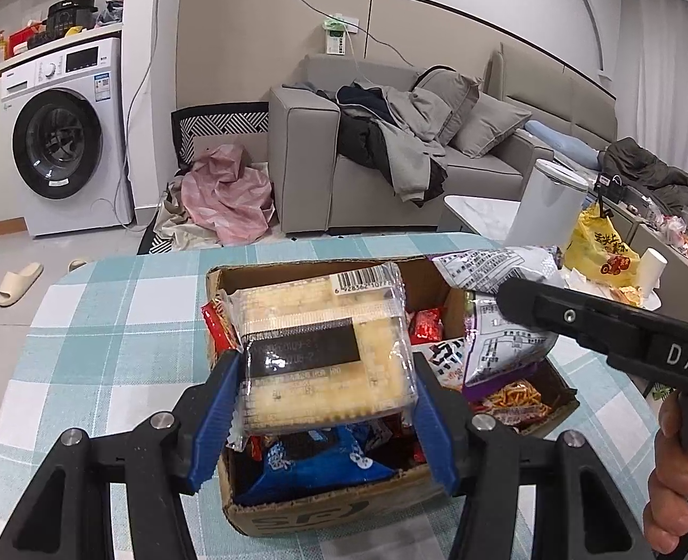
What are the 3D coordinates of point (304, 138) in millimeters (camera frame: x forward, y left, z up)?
(1058, 134, 490)

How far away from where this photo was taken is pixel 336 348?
0.384 ft

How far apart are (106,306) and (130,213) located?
4.019 feet

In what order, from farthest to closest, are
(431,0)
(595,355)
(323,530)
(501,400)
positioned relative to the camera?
(431,0), (595,355), (323,530), (501,400)

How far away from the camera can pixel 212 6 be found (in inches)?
46.80

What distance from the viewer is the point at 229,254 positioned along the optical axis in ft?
1.353

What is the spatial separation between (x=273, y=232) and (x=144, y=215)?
0.612 metres

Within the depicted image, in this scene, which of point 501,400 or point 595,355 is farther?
point 595,355

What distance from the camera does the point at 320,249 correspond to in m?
0.448

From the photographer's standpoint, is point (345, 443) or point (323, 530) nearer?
point (345, 443)

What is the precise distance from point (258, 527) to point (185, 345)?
20.6 cm

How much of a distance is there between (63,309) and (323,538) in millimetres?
368

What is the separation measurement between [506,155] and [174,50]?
193.2 cm

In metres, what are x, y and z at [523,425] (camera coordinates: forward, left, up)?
(0.139, -0.094, -0.075)

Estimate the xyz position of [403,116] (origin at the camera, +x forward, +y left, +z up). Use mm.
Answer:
(1317, -275, 722)

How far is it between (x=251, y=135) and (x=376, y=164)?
3.083ft

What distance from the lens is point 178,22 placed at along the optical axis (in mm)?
1178

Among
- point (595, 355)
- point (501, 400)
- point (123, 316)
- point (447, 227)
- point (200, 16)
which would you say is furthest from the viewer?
point (200, 16)

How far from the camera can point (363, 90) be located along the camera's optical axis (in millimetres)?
1413

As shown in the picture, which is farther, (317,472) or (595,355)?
(595,355)

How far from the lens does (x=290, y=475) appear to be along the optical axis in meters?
0.117

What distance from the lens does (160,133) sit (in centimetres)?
121.1

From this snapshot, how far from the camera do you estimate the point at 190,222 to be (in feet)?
4.083
